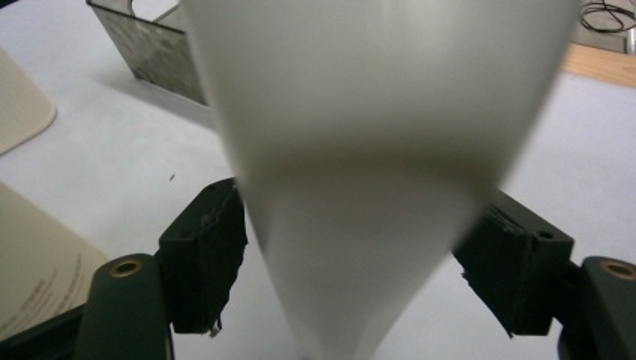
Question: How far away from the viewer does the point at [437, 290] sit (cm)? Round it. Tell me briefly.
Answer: The point at [437, 290] appears at a camera distance of 20cm.

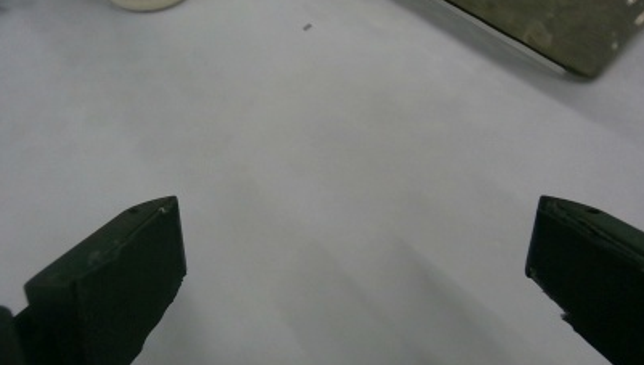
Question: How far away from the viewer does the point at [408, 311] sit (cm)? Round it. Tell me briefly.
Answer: The point at [408, 311] appears at a camera distance of 12cm.

